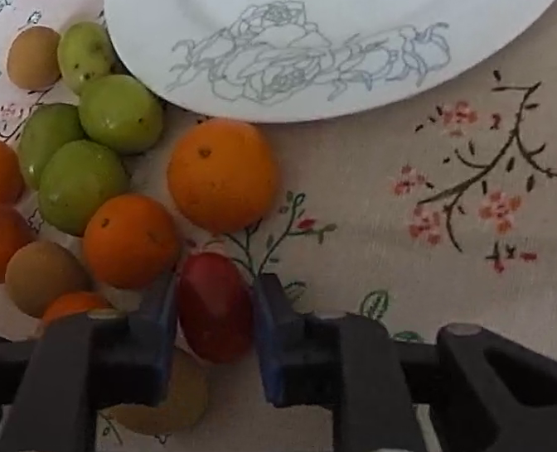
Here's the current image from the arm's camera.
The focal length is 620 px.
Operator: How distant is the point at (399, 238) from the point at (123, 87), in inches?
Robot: 4 inches
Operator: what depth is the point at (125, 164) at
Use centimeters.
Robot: 22 centimeters
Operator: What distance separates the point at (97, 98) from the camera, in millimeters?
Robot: 209 millimeters
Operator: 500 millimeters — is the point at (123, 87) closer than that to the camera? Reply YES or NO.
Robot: YES
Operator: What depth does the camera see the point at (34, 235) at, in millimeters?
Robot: 222 millimeters
